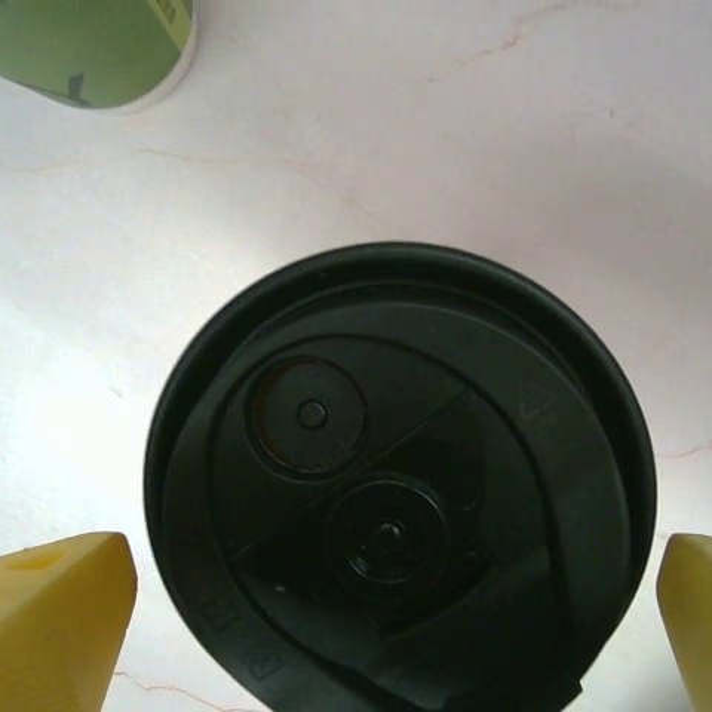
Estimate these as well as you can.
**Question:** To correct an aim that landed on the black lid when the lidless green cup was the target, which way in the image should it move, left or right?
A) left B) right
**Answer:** A

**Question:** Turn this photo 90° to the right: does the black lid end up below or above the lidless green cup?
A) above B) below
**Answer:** B

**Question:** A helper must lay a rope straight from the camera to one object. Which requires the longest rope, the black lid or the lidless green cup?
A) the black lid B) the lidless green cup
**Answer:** B

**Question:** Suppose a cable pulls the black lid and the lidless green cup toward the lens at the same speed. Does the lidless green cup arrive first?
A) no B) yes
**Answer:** A

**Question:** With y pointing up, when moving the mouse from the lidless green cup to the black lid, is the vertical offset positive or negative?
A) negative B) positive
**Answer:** A

